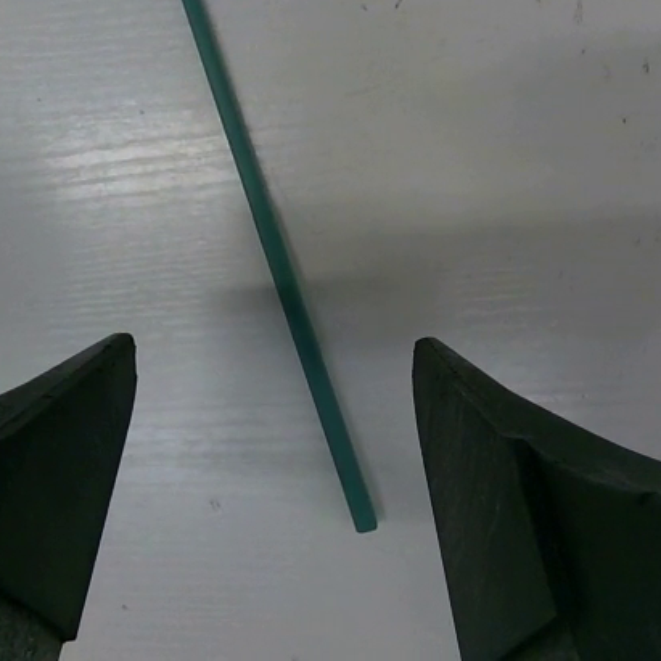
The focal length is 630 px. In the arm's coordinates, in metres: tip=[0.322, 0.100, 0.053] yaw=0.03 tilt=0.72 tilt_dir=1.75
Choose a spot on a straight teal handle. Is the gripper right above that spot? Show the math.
Straight teal handle: at (287, 283)
Where the gripper would land: (293, 315)
Offset right in the picture: about -0.002 m
Offset up in the picture: about 0.010 m
Picture right, in the arm's axes = (cos(yaw), sin(yaw)) = (cos(0.03), sin(0.03)) = (1.000, 0.030)
Picture up, in the arm's axes = (-sin(yaw), cos(yaw)) = (-0.030, 1.000)
Move = offset right * picture right + offset up * picture up = -0.002 * (1.000, 0.030) + 0.010 * (-0.030, 1.000) = (-0.002, 0.010) m
Goal = tip + move = (0.322, 0.100) + (-0.002, 0.010) = (0.320, 0.110) m
Distance to move = sqrt((-0.002)^2 + 0.010^2) = 0.010 m
Lined up (within 0.02 m)? 0.010 < 0.02, so yes
